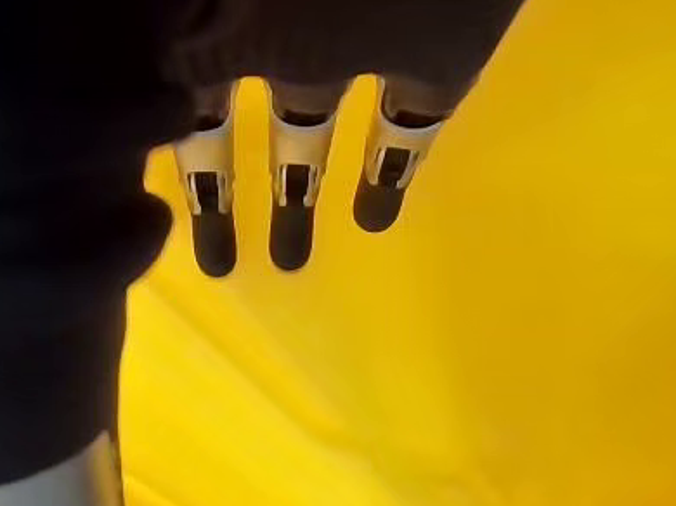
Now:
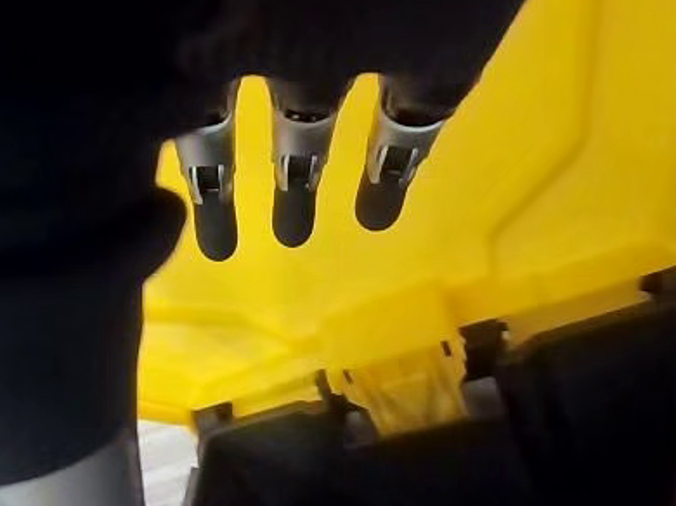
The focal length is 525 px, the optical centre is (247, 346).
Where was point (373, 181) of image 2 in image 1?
on the gripper
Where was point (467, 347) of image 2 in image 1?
out of view
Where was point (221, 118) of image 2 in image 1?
on the gripper
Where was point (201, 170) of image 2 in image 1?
on the gripper
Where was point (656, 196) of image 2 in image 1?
out of view
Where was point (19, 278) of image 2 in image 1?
on the gripper
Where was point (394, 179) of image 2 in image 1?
on the gripper
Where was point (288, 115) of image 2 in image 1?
on the gripper
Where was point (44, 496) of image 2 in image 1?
on the gripper
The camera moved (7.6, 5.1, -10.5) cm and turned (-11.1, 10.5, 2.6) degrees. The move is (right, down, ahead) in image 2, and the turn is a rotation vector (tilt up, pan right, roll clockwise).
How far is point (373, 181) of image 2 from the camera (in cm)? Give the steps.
Same point in image 1: it moves with the camera, so can't triangulate
Estimated depth ≈ 14.7 cm
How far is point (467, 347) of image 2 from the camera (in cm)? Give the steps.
Same point in image 1: out of view, so can't triangulate
Estimated depth ≈ 33.2 cm
